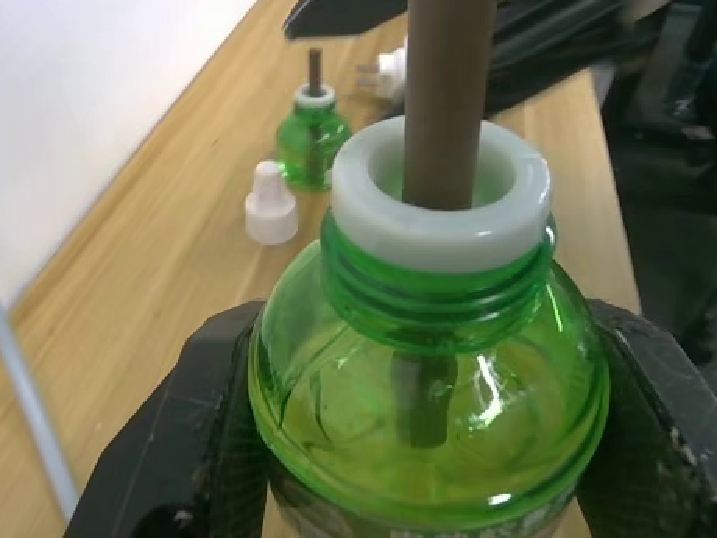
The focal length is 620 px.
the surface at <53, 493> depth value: 21.0 cm
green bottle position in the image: <429, 398>
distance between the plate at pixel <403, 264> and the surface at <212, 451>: plate not found
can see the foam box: false
